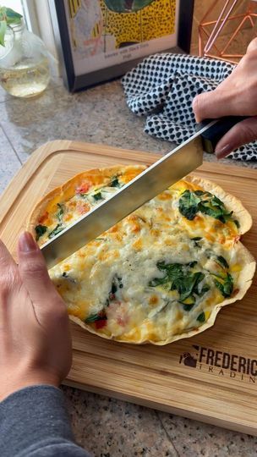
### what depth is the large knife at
80.6 cm from the camera.

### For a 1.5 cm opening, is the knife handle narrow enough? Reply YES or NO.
NO

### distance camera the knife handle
Depth: 79.0 cm.

